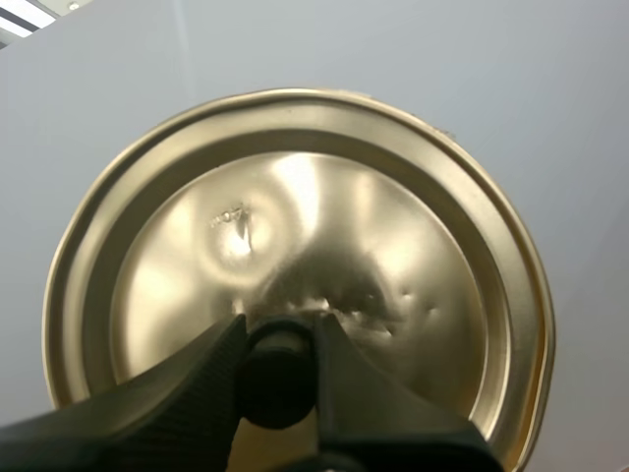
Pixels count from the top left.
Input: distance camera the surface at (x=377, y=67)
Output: 16.7in
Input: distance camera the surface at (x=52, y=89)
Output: 17.7in
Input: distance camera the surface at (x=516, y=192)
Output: 16.7in
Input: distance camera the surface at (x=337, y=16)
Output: 16.8in
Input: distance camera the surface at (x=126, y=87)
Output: 17.5in
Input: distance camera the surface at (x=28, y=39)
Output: 17.7in
